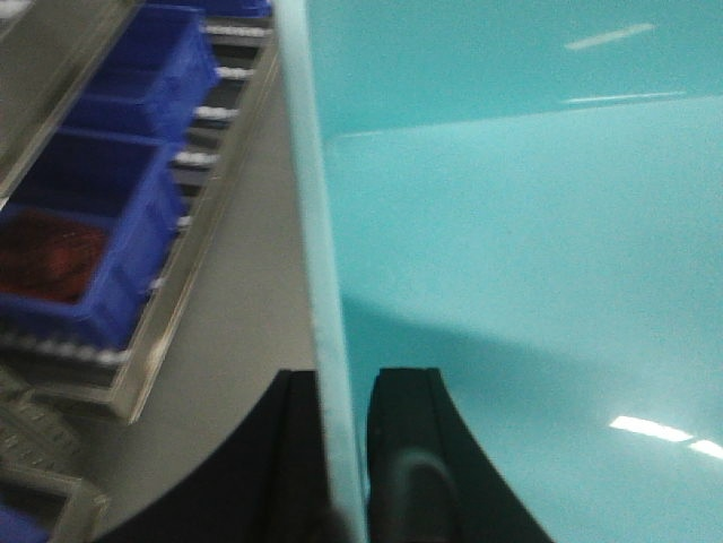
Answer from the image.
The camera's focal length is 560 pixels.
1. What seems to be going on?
The gripper seems to be grasping or lining up with the rim of a turquoise container.
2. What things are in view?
A large turquoise container, dark blue crates, one with something reddish-brown inside, metal rails with rollers, and dark gripper fingers.
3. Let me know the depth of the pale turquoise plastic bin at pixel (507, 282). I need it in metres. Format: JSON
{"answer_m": 0.196}
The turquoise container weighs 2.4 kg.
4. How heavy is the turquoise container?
2.4 kg
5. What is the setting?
It looks like an industrial or warehouse area with a metal-framed roller conveyor.
